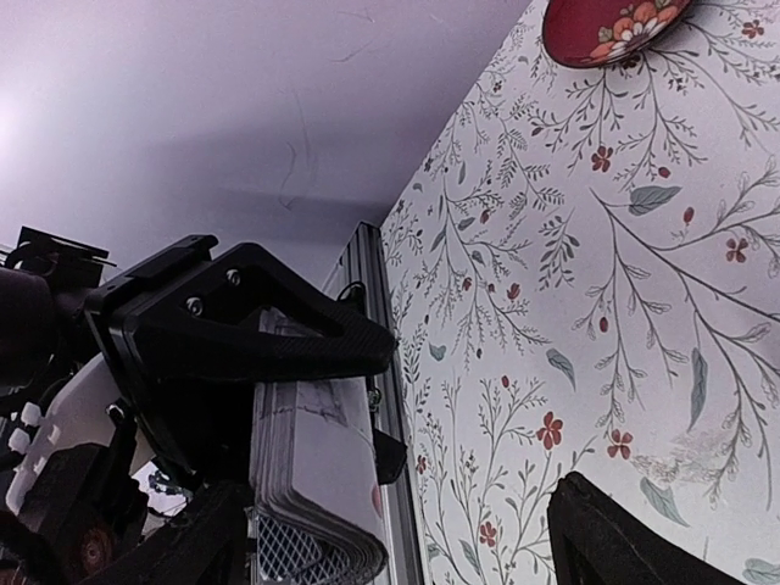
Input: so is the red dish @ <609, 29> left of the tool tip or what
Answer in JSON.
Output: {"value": false}
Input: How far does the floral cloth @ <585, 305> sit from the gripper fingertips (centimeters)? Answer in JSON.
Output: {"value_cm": 16.3}
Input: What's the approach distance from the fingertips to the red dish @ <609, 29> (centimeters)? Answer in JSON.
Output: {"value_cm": 21.8}
